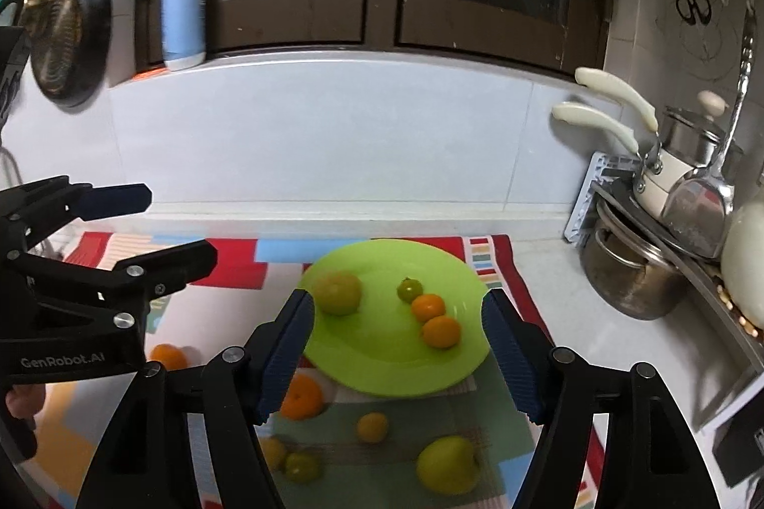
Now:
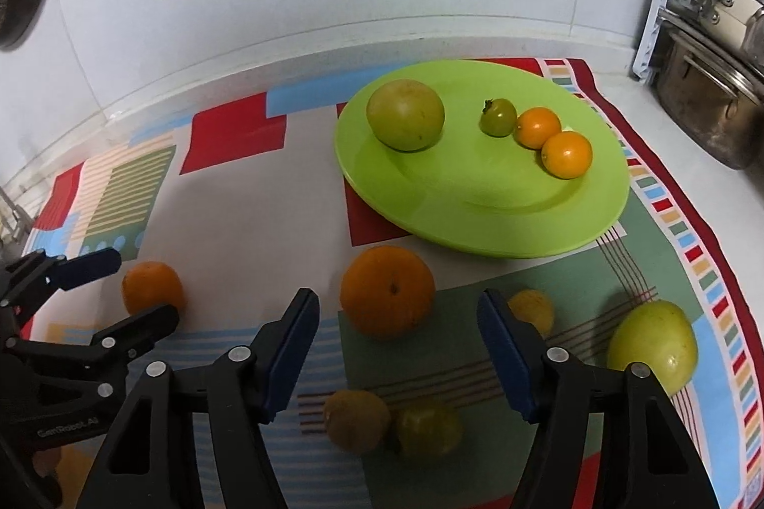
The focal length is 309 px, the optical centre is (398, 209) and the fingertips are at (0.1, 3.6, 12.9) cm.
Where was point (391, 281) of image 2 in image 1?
[296, 392]
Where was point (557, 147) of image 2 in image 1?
[431, 327]
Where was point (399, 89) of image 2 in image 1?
[331, 279]
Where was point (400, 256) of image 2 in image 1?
[306, 380]
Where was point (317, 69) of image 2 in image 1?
[295, 231]
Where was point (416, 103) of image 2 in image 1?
[342, 289]
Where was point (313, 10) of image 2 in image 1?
[296, 187]
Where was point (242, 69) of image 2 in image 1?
[242, 218]
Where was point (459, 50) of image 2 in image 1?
[400, 230]
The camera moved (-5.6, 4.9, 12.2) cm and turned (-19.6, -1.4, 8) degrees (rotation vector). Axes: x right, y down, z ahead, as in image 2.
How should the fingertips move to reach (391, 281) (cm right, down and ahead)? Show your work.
Same point in image 1: (296, 392)
Lens distortion: too large to triangulate
Depth by eye ~ 12.1 cm
Right of the camera = (x - centre x) * depth / focal length = (391 - 398) * 12.1 / 309 = -0.3 cm
Down from the camera = (y - centre y) * depth / focal length = (281 - 209) * 12.1 / 309 = 2.8 cm
Offset = (right, down, depth) - fingertips = (-0.3, 2.8, 12.1) - (0.1, 3.6, 12.9) = (-0.4, -0.8, -0.8) cm
Would closing now pinch that exact spot? yes
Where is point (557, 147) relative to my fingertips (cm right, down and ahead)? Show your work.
Same point in image 1: (431, 327)
Lens distortion: too large to triangulate
Depth by eye ~ 17.9 cm
Right of the camera ~ 10.4 cm
Down from the camera ~ -4.0 cm
Offset = (right, down, depth) - fingertips = (10.4, -4.0, 17.9) - (0.1, 3.6, 12.9) = (10.3, -7.6, 5.0) cm
Would closing now pinch that exact spot? no
